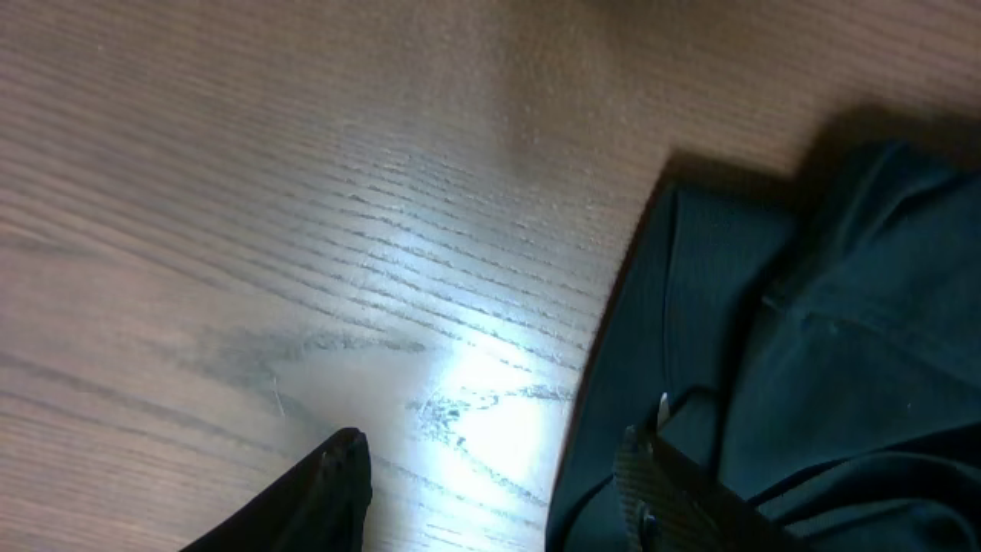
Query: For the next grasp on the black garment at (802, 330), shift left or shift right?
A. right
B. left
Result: A
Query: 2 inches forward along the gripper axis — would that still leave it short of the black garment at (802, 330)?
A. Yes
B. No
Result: A
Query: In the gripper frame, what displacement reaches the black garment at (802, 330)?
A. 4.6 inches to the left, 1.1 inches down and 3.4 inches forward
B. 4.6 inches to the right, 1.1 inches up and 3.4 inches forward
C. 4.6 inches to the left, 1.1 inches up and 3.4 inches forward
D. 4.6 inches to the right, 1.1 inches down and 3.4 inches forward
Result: D
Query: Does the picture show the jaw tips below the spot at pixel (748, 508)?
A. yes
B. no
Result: B
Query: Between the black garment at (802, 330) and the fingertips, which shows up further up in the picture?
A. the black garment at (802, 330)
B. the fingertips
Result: A
